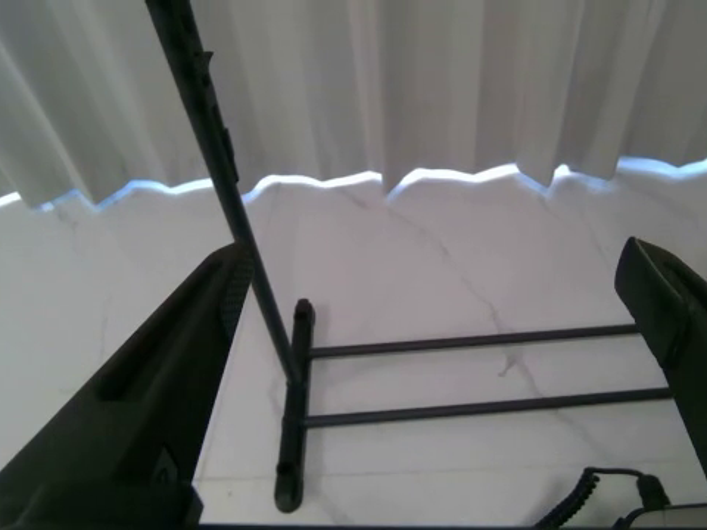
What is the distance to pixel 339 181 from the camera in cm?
135.6

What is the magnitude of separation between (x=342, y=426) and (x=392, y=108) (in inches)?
29.98

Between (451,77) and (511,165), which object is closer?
(451,77)

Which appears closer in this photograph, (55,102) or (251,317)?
(251,317)

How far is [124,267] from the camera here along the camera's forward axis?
1.19 meters

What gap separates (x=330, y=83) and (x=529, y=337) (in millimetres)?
756

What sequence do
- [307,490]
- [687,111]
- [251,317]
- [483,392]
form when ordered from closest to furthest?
[307,490], [483,392], [251,317], [687,111]

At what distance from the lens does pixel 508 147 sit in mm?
1274

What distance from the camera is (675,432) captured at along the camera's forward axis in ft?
2.44

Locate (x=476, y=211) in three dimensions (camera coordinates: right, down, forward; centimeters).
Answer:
(32.4, -14.0, 122.1)

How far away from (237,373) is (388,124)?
68.9cm

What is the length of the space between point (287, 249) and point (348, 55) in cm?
48.3

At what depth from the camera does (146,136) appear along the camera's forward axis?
1.29 meters

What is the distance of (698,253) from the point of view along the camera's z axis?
1033 mm

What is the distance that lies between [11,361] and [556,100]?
1317 mm

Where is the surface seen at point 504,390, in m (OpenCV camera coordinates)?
(0.274, 0.227, 0.838)

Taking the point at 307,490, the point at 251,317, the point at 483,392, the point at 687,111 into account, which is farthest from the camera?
the point at 687,111

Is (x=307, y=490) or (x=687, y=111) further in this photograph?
(x=687, y=111)

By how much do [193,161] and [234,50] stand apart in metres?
0.33

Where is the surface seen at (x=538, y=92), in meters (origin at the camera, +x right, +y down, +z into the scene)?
(0.456, -0.426, 1.133)

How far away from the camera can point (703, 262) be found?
1001 mm

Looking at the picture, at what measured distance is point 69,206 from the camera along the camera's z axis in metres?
1.38

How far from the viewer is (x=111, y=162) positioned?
1359 millimetres
